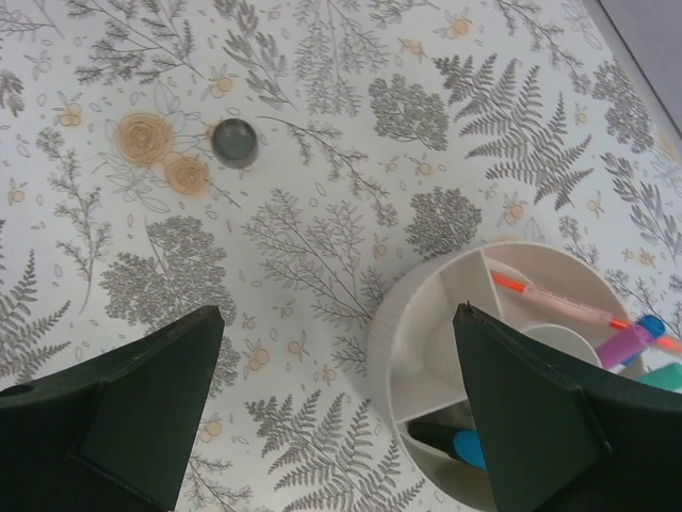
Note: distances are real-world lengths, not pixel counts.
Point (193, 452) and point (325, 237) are 179 millimetres apart.
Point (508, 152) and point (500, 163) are 12 millimetres apart.
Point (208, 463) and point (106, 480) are 245 millimetres apart.
